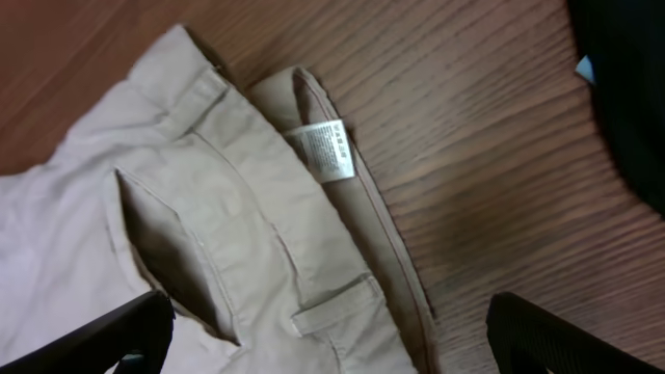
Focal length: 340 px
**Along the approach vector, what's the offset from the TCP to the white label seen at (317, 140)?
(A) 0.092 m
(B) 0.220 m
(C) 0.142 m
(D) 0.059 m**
(C) 0.142 m

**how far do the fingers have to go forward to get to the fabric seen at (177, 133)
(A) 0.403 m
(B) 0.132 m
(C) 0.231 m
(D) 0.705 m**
(B) 0.132 m

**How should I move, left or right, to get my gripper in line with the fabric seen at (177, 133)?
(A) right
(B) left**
(B) left

